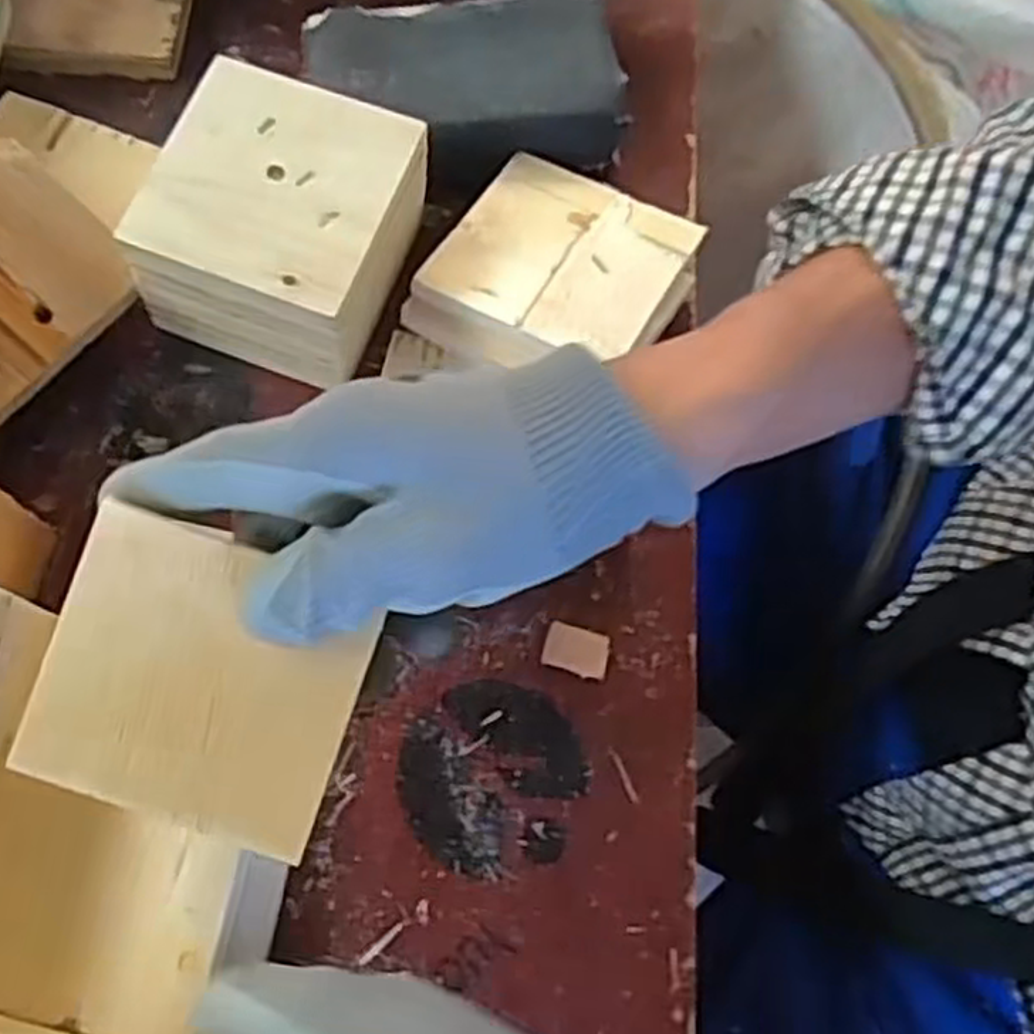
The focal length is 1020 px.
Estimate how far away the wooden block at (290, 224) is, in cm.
42.0
